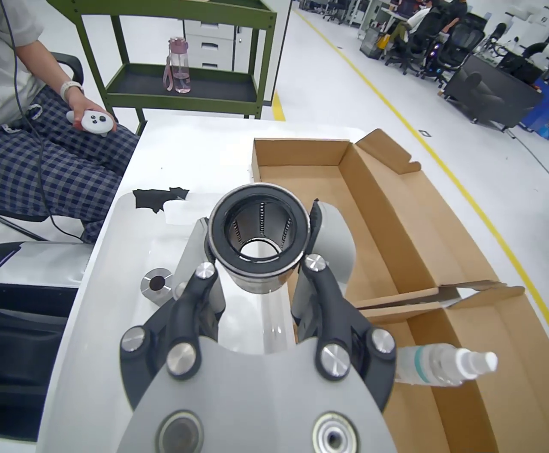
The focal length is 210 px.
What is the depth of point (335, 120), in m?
1.886
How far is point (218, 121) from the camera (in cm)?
52.9
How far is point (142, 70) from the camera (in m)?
0.994
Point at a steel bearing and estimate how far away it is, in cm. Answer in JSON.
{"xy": [258, 261], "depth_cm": 9.8}
